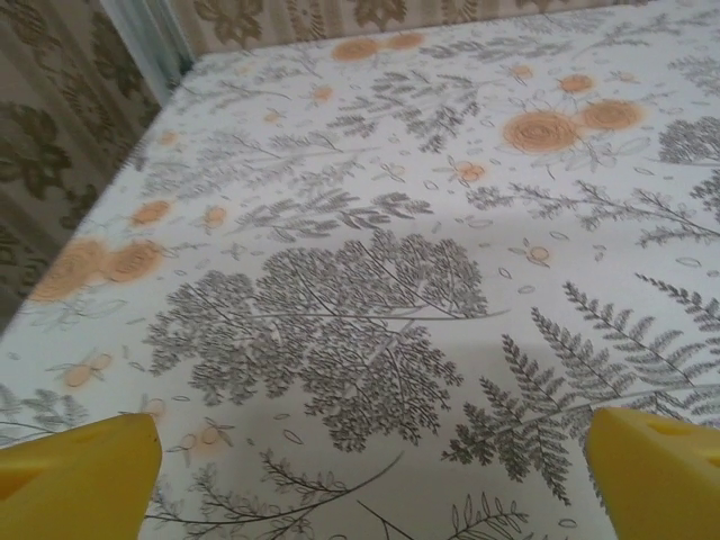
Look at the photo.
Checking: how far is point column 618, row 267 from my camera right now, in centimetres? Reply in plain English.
18.7 cm from the camera.
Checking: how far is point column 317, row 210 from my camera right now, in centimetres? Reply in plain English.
24.2 cm from the camera.
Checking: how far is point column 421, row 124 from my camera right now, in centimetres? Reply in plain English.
27.7 cm from the camera.
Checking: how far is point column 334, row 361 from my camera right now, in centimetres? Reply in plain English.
18.1 cm from the camera.
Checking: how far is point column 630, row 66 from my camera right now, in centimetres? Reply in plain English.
27.9 cm from the camera.
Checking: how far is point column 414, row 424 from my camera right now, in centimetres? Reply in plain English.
16.0 cm from the camera.
